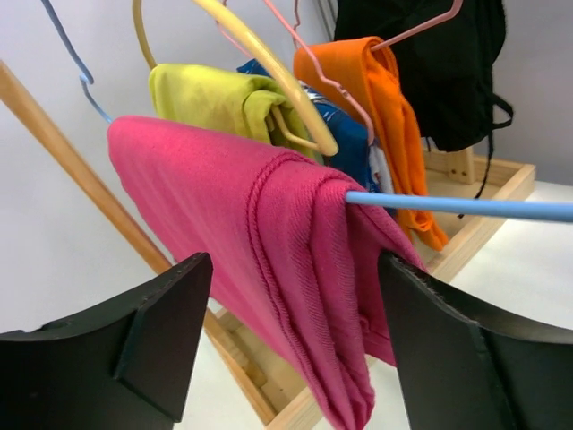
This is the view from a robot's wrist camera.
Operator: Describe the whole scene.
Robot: A pink piece of fabric hangs close to the camera, between two black gripper fingers. Behind it are yellow-green, blue and orange fabrics and a black item with a strap. A light wooden frame stands around and below them, against a pale grey and white background.
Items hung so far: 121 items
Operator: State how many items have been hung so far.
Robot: 121 items have been hung so far.
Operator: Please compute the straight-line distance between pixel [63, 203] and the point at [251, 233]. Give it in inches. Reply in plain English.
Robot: Approximately 20.6 inches.
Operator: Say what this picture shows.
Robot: Colourful pieces of folded fabric hang on hangers from a wooden rack, with two dark gripper fingers in the foreground.
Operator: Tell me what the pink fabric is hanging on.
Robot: The pink fabric is draped over a light blue hanger.
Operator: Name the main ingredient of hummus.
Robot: Chickpeas
